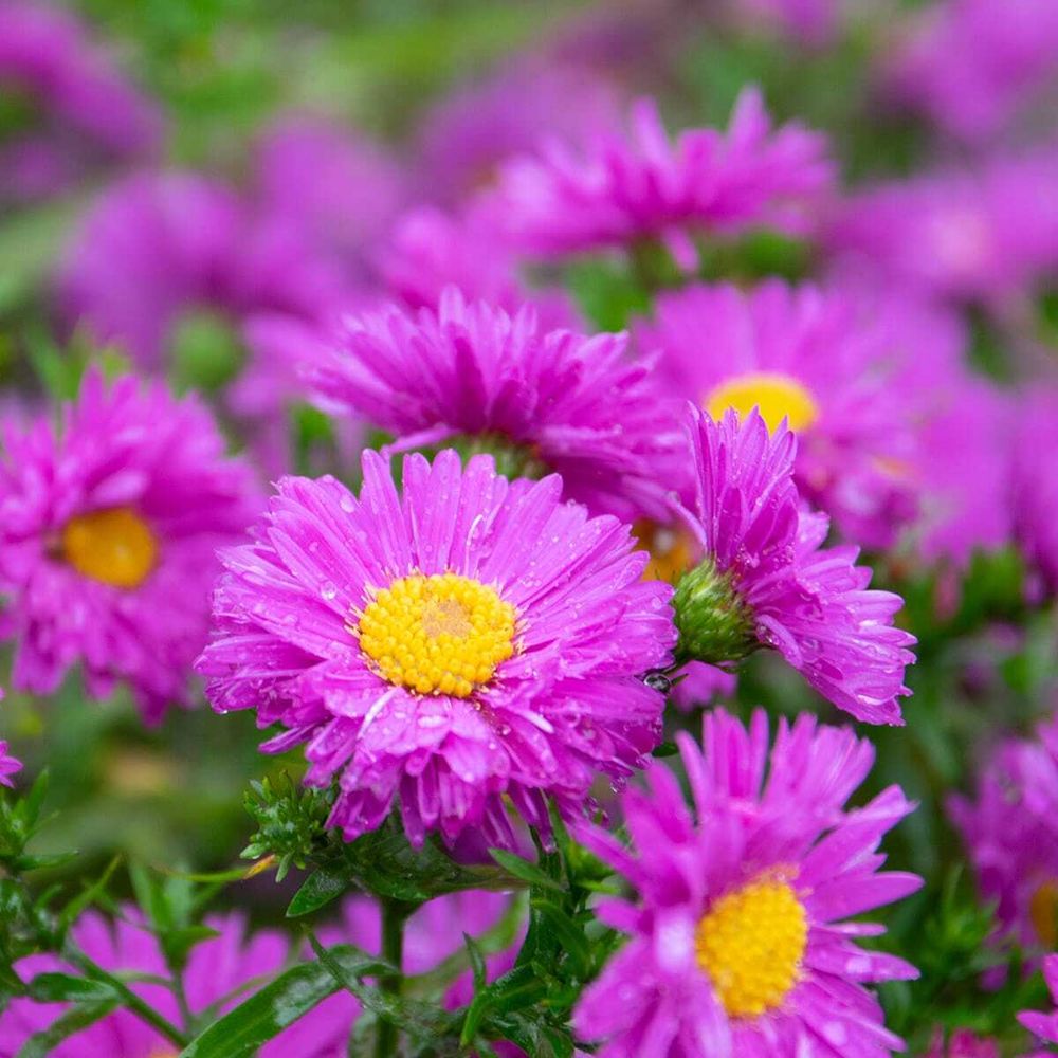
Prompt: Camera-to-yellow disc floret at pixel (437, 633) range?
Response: Roughly 6.2 in.

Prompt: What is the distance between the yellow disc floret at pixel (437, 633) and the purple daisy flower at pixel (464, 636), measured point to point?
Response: Roughly 0.1 in.

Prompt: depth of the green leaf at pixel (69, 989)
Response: Roughly 6.5 in.

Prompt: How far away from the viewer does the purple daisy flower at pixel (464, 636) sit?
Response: Roughly 6.3 in.

